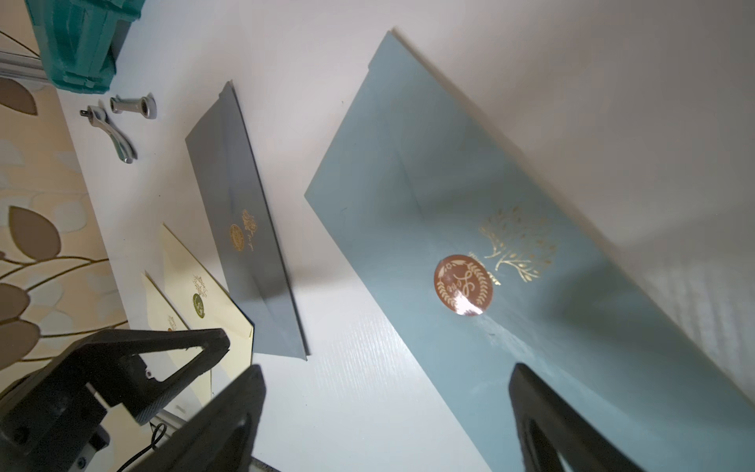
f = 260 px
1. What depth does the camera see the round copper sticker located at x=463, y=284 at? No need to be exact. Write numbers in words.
fourteen centimetres
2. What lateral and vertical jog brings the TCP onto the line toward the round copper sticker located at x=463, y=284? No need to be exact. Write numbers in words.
four centimetres right; zero centimetres up
